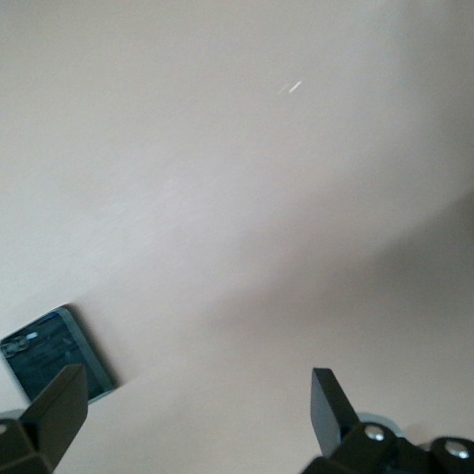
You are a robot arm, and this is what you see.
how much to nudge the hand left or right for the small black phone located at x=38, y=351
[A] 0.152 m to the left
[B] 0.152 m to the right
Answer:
[A]
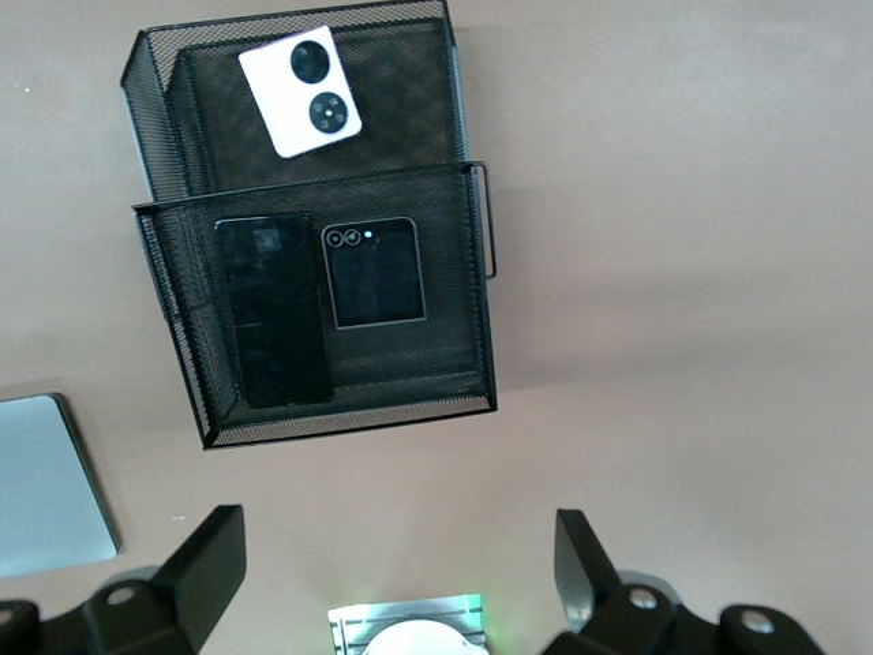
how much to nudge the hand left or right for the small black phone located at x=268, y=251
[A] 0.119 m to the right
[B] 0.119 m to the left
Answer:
[B]
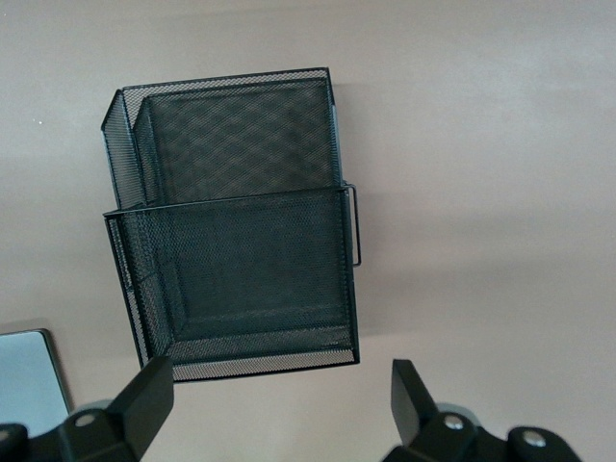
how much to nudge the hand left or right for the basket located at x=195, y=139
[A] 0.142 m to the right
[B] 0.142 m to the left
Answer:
[B]
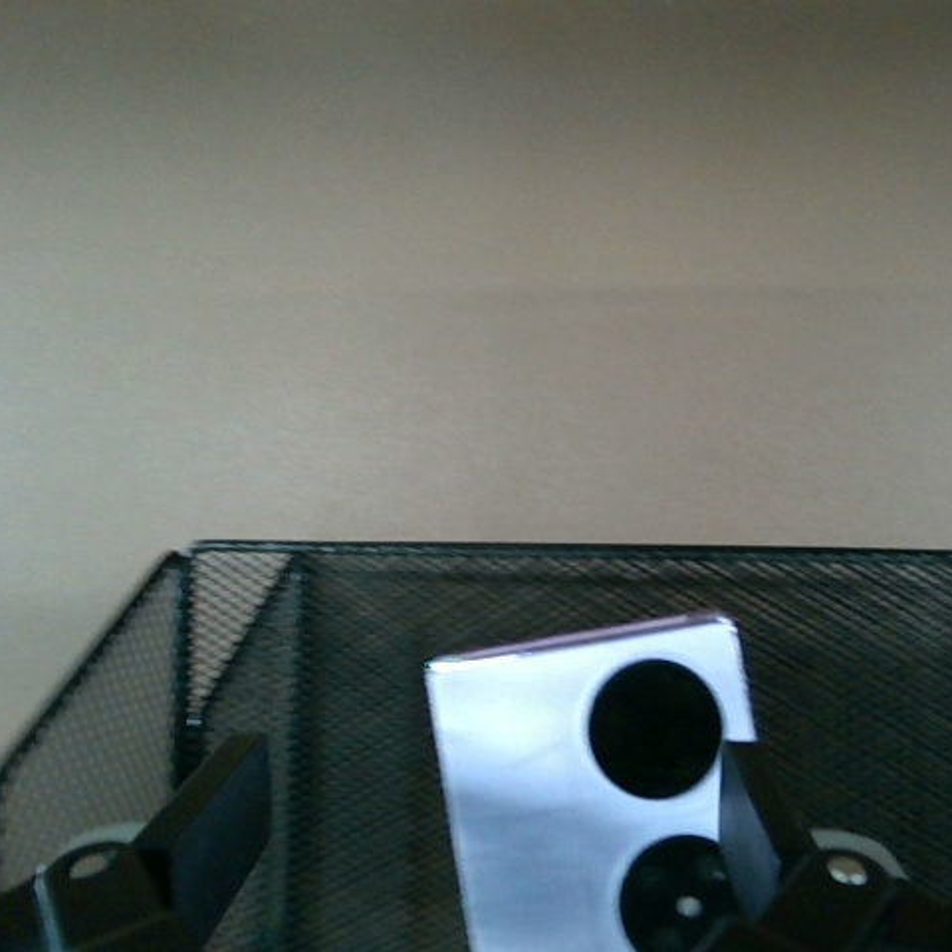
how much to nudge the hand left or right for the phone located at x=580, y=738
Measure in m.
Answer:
0.017 m to the right.
